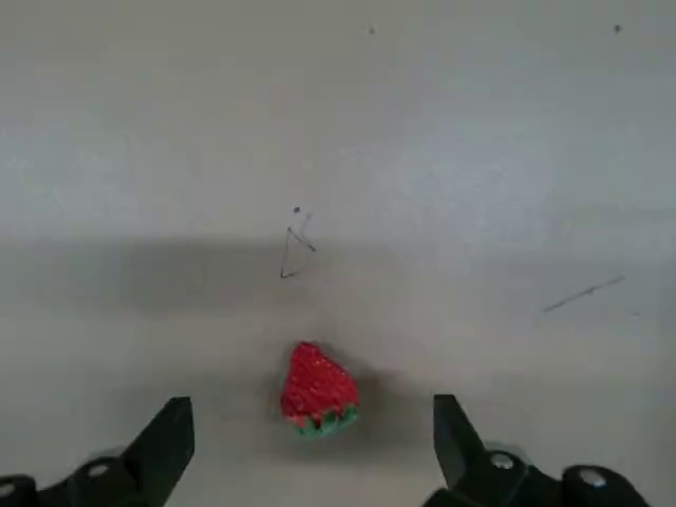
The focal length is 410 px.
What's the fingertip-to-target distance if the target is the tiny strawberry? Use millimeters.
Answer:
Roughly 6 mm
